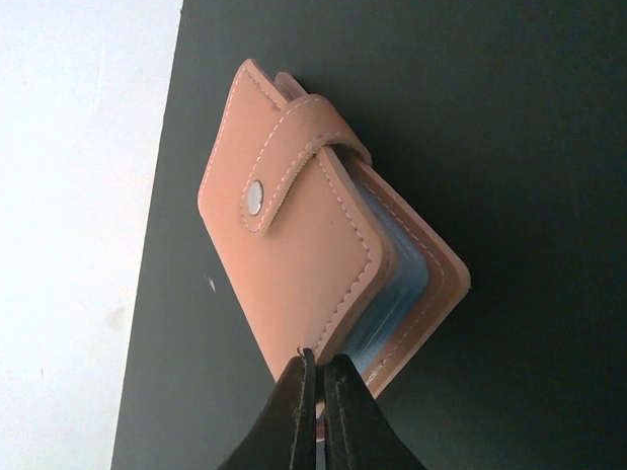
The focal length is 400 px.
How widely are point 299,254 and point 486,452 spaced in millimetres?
62

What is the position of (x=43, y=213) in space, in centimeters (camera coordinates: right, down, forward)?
(-21.5, -1.7, 31.0)

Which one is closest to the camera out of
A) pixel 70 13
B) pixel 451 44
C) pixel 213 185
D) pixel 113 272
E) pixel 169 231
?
pixel 451 44

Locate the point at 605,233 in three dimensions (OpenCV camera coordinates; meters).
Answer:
(0.050, 0.000, 0.068)

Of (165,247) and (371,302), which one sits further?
(165,247)

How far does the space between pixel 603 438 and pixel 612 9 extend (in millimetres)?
74

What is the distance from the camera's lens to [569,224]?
0.073 metres

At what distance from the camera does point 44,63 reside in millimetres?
247

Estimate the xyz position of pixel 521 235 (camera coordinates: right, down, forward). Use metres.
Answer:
(0.042, 0.000, 0.080)

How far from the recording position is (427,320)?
0.092 meters

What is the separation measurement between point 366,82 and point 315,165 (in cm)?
3.6

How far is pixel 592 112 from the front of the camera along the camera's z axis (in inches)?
2.74

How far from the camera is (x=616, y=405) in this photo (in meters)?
0.068

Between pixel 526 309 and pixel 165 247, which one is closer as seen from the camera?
pixel 526 309

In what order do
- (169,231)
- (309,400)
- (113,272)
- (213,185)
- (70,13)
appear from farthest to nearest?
(113,272) → (169,231) → (70,13) → (213,185) → (309,400)

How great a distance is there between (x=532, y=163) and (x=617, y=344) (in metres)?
0.036

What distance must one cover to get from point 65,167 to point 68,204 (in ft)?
0.113

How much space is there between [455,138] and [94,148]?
0.945ft

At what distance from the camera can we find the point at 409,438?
0.106 meters

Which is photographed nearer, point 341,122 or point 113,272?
point 341,122

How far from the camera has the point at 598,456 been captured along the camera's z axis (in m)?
0.070

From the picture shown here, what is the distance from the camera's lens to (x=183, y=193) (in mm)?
262

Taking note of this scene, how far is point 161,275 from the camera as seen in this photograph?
316 millimetres
